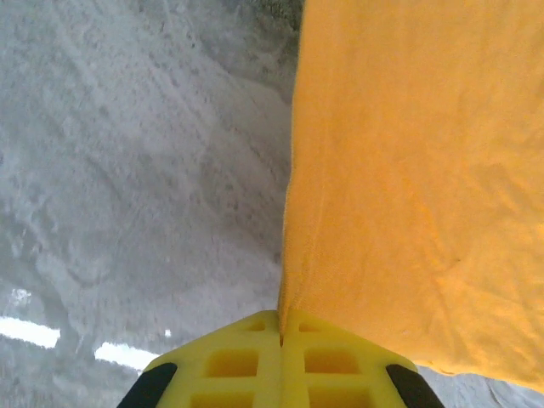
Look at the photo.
1. Which lies at a shorter distance from the camera: pixel <489, 67> or pixel <100, 218>?
Pixel <100, 218>, I think.
2. Judge whether the cloth located at <408, 170> lies more than 50 cm away from the camera.
no
3. Give the range difference of pixel <493, 234> relative to pixel <200, 359>. Use cm.
Around 14.3 cm, I think.
4. depth from camera for pixel <392, 362>
Use cm.
6.3 cm.
5. Tell me the distance from the viewpoint to pixel <415, 225>. Use cm.
Looks like 19.5 cm.
6. distance from pixel <493, 234> to the cloth located at <408, 170> (cm)?
Estimated: 7.5 cm.
